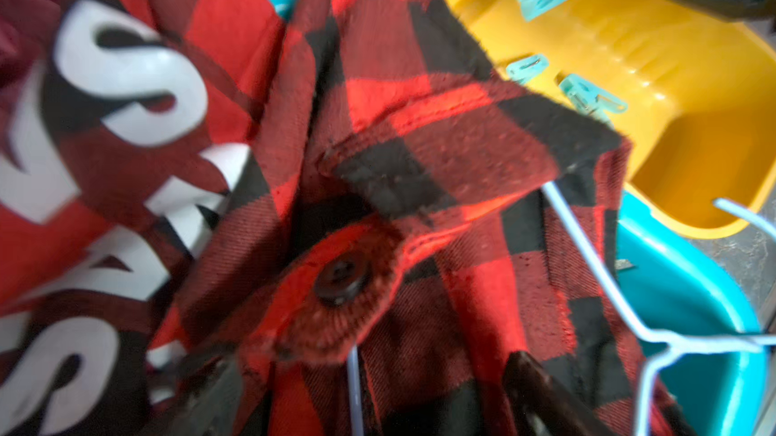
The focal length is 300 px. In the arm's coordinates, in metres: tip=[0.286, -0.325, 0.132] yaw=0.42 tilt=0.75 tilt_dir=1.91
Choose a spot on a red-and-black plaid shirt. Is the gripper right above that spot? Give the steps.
Red-and-black plaid shirt: at (411, 116)
Where the gripper would land: (371, 361)
Offset right in the picture ≈ 0.012 m
Offset up in the picture ≈ 0.076 m
Picture right, in the arm's axes = (cos(yaw), sin(yaw)) = (cos(0.42), sin(0.42)) = (0.913, 0.408)
Picture up, in the arm's axes = (-sin(yaw), cos(yaw)) = (-0.408, 0.913)
Move = offset right * picture right + offset up * picture up = 0.012 * (0.913, 0.408) + 0.076 * (-0.408, 0.913) = (-0.020, 0.074) m
Target = tip + move = (0.286, -0.325) + (-0.020, 0.074) = (0.266, -0.251) m
Distance to move = sqrt((-0.020)^2 + 0.074^2) = 0.077 m
Lined up (within 0.02 m)? 0.077 >= 0.02, so no
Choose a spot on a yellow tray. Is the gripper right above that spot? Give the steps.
Yellow tray: at (715, 85)
Where the gripper would land: (371, 361)
Offset right in the picture ≈ 0.277 m
Offset up in the picture ≈ 0.167 m
Picture right, in the arm's axes = (cos(yaw), sin(yaw)) = (cos(0.42), sin(0.42)) = (0.913, 0.408)
Picture up, in the arm's axes = (-sin(yaw), cos(yaw)) = (-0.408, 0.913)
Move = offset right * picture right + offset up * picture up = 0.277 * (0.913, 0.408) + 0.167 * (-0.408, 0.913) = (0.185, 0.265) m
Target = tip + move = (0.286, -0.325) + (0.185, 0.265) = (0.471, -0.060) m
Distance to move = sqrt(0.185^2 + 0.265^2) = 0.323 m
Lined up (within 0.02 m)? 0.323 >= 0.02, so no
